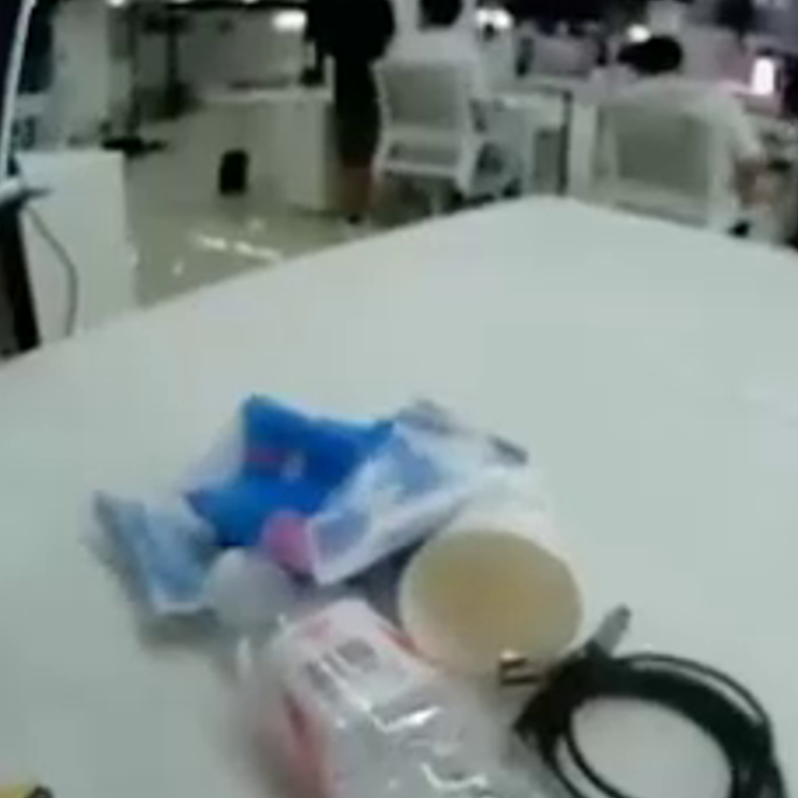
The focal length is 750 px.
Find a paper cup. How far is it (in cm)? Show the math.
Location: (484, 593)
Edge pixels: (401, 610), (571, 568)
Span in the image = sqrt((571 - 401)^2 + (610 - 568)^2) = 175 px
Real span ≈ 6.9 cm
Depth = focal length * real span / span in the image = 750 * 6.9 / 175 = 29.6 cm
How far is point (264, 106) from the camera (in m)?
4.476
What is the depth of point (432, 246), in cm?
88.7
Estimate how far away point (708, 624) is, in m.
0.333
